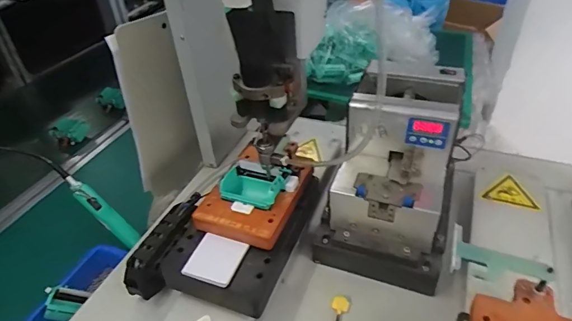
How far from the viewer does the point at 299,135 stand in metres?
0.696

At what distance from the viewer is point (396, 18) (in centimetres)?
110.7

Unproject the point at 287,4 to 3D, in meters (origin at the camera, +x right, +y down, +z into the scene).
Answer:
(0.001, -0.144, 0.364)

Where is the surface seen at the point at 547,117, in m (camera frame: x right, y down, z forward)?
(0.717, -0.119, 1.081)

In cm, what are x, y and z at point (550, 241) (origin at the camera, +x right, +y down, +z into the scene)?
(33.2, 10.2, 49.6)

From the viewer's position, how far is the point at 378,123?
46.6 cm

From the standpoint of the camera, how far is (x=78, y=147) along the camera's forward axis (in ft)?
3.060

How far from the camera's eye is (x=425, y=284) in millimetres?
450

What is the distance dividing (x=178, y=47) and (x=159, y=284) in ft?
1.050

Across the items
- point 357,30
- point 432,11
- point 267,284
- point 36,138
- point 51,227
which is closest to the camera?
point 267,284

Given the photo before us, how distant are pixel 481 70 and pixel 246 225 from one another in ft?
3.687

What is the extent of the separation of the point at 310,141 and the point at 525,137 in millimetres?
784

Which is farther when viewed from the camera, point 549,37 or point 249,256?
point 549,37

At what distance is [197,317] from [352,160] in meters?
0.254

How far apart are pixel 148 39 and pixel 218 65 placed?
0.126 metres

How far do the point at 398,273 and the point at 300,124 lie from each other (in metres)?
0.351

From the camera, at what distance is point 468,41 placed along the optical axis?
1.408 m

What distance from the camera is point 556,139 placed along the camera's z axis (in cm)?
108.7

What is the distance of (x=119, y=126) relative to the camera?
102.3cm

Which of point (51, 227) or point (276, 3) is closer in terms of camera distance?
point (276, 3)

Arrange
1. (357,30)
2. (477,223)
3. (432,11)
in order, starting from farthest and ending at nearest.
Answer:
(432,11) > (357,30) > (477,223)

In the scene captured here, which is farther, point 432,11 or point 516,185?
point 432,11

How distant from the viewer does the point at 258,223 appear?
1.453 ft
